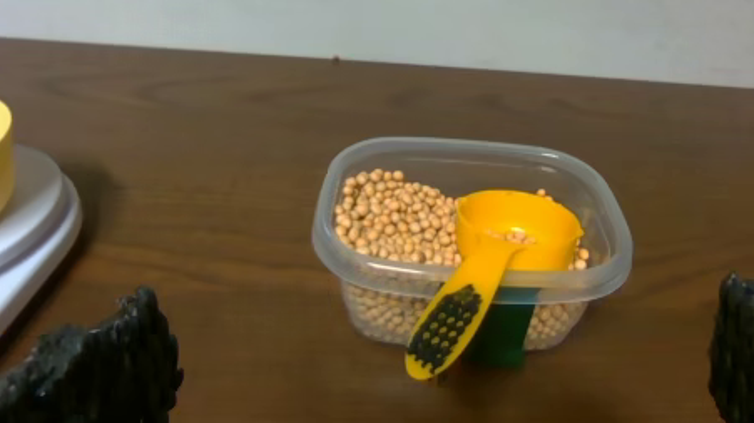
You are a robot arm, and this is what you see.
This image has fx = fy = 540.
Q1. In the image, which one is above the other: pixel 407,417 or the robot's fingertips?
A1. the robot's fingertips

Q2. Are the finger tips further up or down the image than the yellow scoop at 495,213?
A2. down

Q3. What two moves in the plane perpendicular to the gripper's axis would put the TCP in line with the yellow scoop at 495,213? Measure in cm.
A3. 3.6 cm to the right, 9.0 cm down

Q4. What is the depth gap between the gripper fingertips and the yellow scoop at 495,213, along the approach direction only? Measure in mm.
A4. about 196 mm

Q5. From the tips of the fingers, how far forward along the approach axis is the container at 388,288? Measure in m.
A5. about 0.119 m

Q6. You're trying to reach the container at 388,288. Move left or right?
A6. left

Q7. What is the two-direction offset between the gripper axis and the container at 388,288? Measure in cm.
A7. 1.9 cm to the left, 8.2 cm down

